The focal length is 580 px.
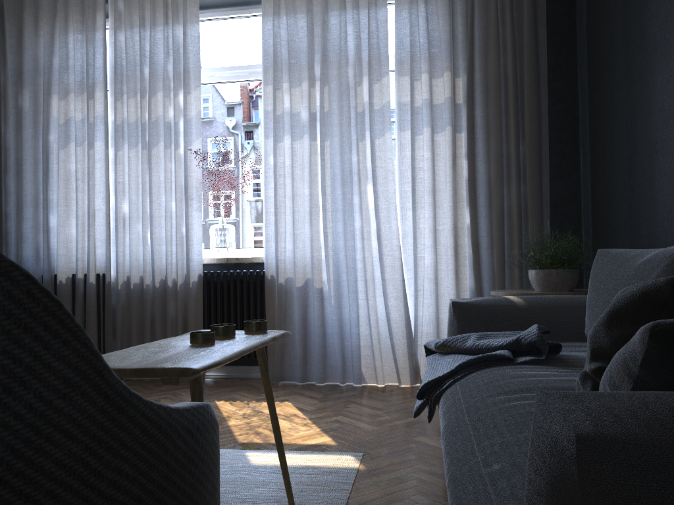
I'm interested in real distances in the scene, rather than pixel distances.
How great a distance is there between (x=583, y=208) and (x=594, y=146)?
1.45 feet

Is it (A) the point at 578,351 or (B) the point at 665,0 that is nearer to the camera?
(A) the point at 578,351

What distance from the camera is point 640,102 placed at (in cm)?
272

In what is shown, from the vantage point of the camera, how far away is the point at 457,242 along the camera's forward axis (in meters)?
3.66

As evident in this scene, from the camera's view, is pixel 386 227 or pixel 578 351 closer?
pixel 578 351

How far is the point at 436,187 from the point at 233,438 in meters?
1.99

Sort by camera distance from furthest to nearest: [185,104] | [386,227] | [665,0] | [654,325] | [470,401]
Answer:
1. [185,104]
2. [386,227]
3. [665,0]
4. [470,401]
5. [654,325]

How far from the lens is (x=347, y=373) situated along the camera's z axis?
376 cm

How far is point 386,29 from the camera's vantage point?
3793mm

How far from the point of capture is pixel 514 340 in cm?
193

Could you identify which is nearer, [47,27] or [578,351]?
[578,351]

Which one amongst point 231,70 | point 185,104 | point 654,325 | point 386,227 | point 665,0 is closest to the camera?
point 654,325

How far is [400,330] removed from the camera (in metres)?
3.66

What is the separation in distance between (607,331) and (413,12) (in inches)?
128

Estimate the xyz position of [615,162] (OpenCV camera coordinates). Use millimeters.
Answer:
(1472, -527, 3081)

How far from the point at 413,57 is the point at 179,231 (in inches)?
74.9

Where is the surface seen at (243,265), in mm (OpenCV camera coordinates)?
(-652, 25, 4085)

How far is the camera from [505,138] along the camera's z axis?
144 inches

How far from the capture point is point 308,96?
385 cm

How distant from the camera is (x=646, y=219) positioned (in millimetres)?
2667

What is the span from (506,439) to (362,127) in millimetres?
2875

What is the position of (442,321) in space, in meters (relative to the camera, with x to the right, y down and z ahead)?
(0.66, 0.38, 3.66)

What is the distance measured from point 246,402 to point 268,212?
4.18 ft
